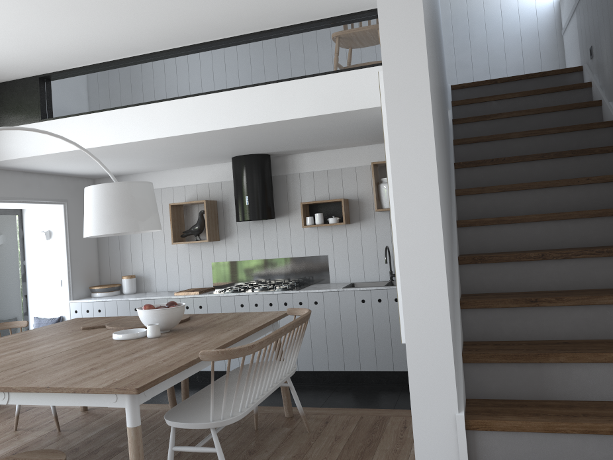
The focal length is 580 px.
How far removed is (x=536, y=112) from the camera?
4.24 m

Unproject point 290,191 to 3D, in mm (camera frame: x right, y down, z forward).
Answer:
(-170, -414, 6277)

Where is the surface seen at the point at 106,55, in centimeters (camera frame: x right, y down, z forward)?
(-160, -139, 454)

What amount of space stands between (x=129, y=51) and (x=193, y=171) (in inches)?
87.9

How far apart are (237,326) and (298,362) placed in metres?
2.10

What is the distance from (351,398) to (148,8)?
350cm

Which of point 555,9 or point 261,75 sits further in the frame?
point 555,9

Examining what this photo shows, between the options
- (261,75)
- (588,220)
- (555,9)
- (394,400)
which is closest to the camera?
(588,220)

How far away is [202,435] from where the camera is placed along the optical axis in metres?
3.98

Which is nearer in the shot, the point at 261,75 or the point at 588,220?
the point at 588,220

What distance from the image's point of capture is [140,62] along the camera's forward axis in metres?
4.70

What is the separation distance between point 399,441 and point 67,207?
15.0 feet

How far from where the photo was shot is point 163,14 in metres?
3.82

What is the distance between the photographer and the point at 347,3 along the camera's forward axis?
3.95 metres

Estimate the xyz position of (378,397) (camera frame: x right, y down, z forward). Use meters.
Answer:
(0.61, 1.42, 5.08)

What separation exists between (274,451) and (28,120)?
11.3 ft

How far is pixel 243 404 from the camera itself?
9.97ft

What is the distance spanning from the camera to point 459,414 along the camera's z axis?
7.46ft

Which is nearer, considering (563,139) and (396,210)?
(396,210)

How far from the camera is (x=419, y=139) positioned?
229 centimetres

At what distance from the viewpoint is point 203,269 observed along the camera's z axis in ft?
21.6

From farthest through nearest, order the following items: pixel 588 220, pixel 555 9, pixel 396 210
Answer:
pixel 555 9
pixel 588 220
pixel 396 210

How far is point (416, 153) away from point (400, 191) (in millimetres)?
158
